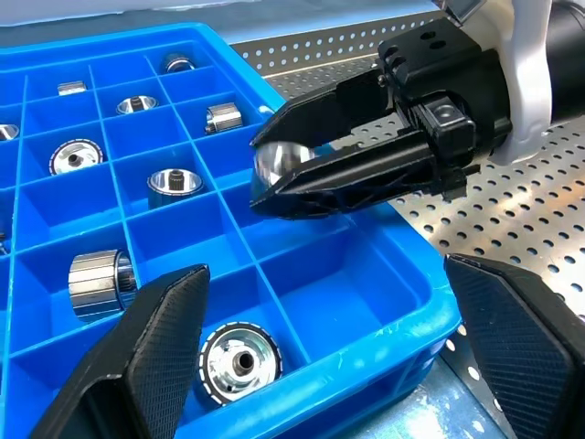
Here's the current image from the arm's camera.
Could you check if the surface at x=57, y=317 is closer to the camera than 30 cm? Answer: yes
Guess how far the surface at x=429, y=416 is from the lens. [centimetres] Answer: 15.6 cm.
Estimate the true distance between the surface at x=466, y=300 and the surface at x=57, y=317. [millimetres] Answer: I'd say 189 mm.
